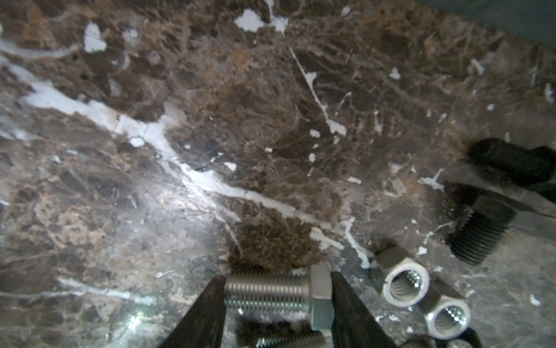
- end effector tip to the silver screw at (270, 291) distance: 0.7 centimeters
